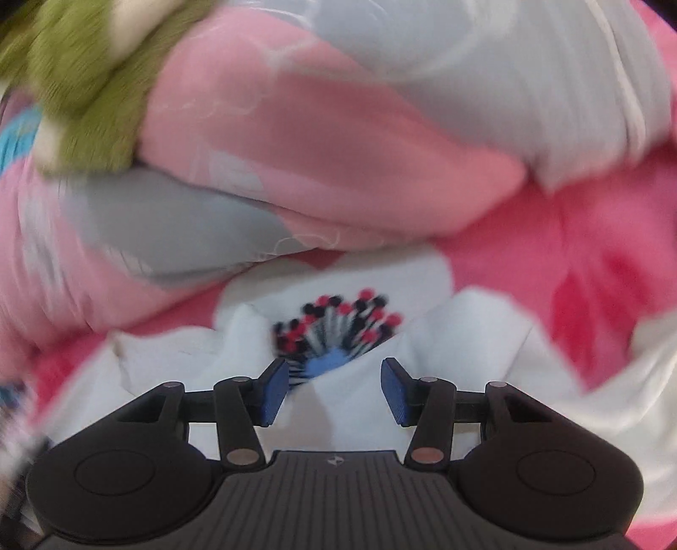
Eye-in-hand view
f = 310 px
[request] Say which is nearer to the lens: pixel 315,377 or pixel 402,230.
[reply] pixel 315,377
[request] Check: pixel 316,193 nearer than 10 in to camera? True or false?
[reply] true
[request] For the log: distance between pixel 114,260 and pixel 235,112? Use inches. Round it. Just the number.
[reply] 6
[request] what is distance of pixel 490,267 to the camera
Use inches. Round it. Just the number.
[reply] 8
[request] How far off is pixel 114,260 from whoever took this picture? Use inches. Round it. Just the number.
[reply] 8
[request] Pixel 235,112 or pixel 201,236, farther from camera?
[reply] pixel 201,236
